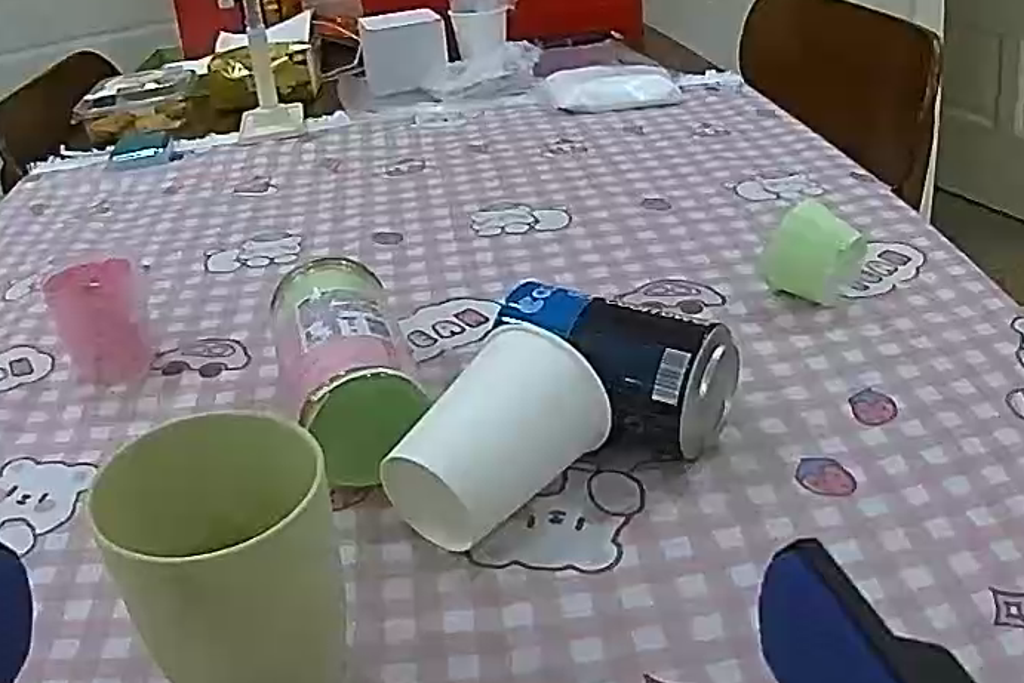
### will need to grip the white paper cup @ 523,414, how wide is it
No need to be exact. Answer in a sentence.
Edge to edge, the white paper cup @ 523,414 spans 0.06 m.

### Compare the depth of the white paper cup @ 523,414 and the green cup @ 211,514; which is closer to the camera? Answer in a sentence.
In the depth comparison of the white paper cup @ 523,414 and the green cup @ 211,514, the closer one is the green cup.

